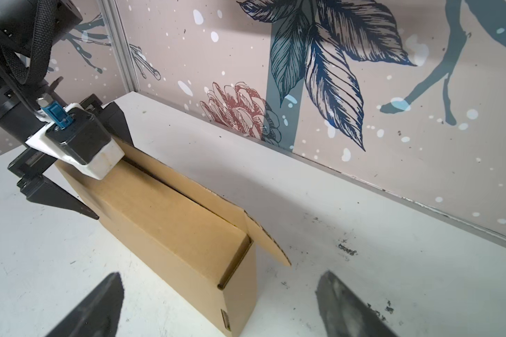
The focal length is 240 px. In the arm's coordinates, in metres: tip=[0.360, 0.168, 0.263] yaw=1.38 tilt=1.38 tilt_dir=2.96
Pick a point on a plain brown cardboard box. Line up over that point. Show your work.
Plain brown cardboard box: at (191, 234)
Spot straight below the gripper: below the picture
Error right in the picture ≈ -0.027 m
Error up in the picture ≈ 0.080 m
Picture right, in the arm's axes = (cos(yaw), sin(yaw)) = (cos(1.38), sin(1.38)) = (0.190, 0.982)
Picture up, in the arm's axes = (-sin(yaw), cos(yaw)) = (-0.982, 0.190)
Move = error right × picture right + error up × picture up = -0.027 × (0.190, 0.982) + 0.080 × (-0.982, 0.190) = (-0.084, -0.011) m
Target = tip + move = (0.360, 0.168) + (-0.084, -0.011) = (0.276, 0.157) m
Length of the move = √((-0.084)² + (-0.011)²) = 0.085 m
Lined up to begin with (within 0.02 m)? 0.085 ≥ 0.02, so no
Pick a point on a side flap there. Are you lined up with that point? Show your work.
Side flap there: at (255, 232)
Spot straight below the gripper: below the picture
Error right in the picture ≈ 0.029 m
Error up in the picture ≈ 0.070 m
Picture right, in the arm's axes = (cos(yaw), sin(yaw)) = (cos(1.38), sin(1.38)) = (0.190, 0.982)
Picture up, in the arm's axes = (-sin(yaw), cos(yaw)) = (-0.982, 0.190)
Move = error right × picture right + error up × picture up = 0.029 × (0.190, 0.982) + 0.070 × (-0.982, 0.190) = (-0.063, 0.042) m
Target = tip + move = (0.360, 0.168) + (-0.063, 0.042) = (0.297, 0.210) m
Length of the move = √((-0.063)² + 0.042²) = 0.076 m
Lined up (within 0.02 m)? 0.076 ≥ 0.02, so no
